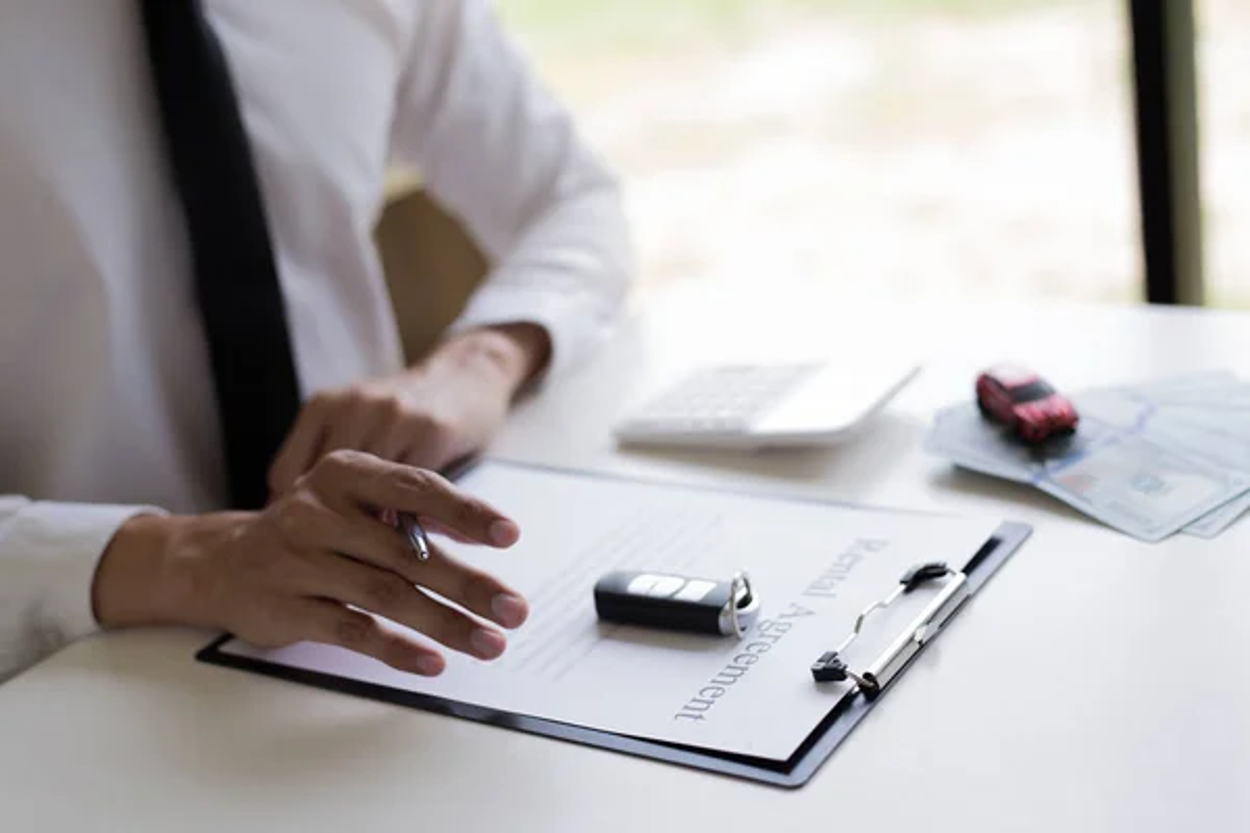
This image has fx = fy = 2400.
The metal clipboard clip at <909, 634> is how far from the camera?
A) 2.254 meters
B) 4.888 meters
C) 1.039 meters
C) 1.039 meters
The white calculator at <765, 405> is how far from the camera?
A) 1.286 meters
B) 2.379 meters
A) 1.286 meters
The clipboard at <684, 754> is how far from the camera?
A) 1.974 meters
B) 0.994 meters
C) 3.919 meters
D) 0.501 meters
B) 0.994 meters
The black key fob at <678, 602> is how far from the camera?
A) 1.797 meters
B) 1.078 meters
B) 1.078 meters
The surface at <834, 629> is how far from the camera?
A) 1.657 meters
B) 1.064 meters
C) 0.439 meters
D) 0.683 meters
B) 1.064 meters
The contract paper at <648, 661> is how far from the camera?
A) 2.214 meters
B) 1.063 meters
B) 1.063 meters
